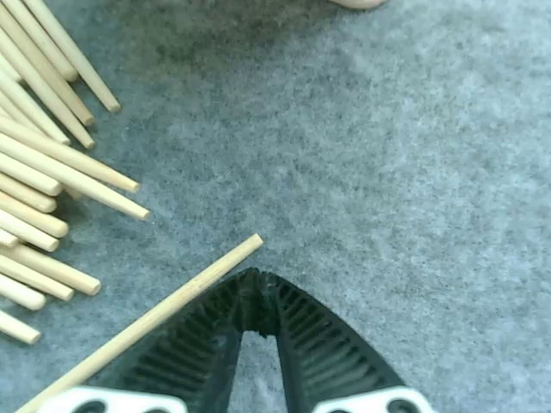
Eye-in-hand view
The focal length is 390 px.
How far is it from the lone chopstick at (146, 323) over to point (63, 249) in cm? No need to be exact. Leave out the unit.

4

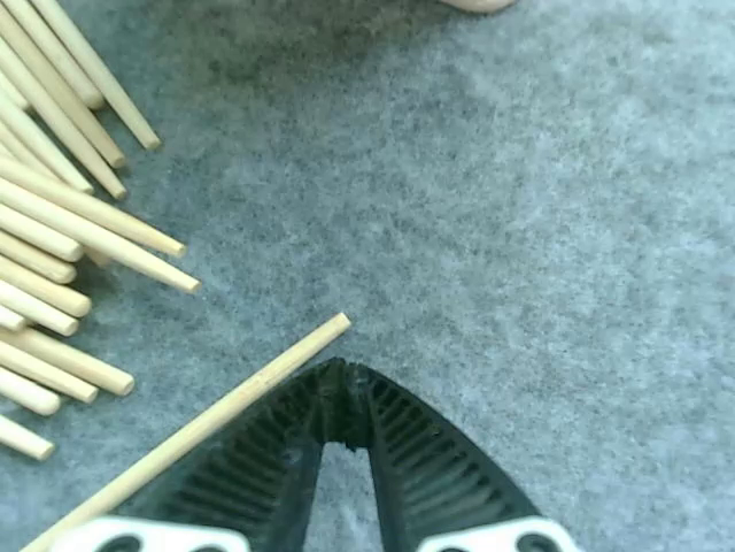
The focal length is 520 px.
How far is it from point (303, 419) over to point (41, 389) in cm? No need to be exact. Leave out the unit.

8

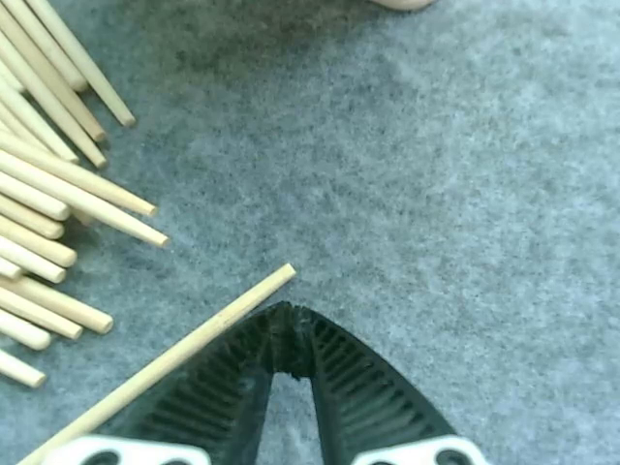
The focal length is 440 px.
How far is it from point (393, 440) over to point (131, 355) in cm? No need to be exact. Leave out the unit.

9

